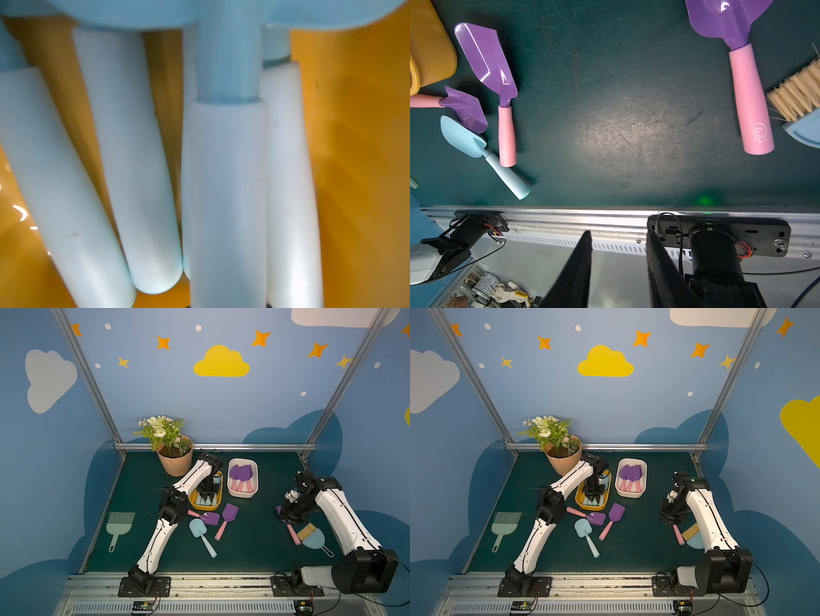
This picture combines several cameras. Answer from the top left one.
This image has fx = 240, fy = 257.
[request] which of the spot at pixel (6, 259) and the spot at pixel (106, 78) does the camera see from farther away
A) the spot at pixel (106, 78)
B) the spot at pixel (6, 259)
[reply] B)
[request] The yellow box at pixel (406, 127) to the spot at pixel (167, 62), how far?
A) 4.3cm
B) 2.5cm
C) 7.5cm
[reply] C)
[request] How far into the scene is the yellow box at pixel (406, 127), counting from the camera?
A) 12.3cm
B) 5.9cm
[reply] B)
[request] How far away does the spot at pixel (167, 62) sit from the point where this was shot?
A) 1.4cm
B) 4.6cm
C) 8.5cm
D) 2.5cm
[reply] C)
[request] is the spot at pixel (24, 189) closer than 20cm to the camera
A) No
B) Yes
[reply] B)
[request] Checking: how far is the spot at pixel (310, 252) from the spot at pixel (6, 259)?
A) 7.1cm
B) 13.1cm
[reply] B)
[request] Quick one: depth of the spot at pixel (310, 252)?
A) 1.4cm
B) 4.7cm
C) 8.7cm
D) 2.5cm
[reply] C)
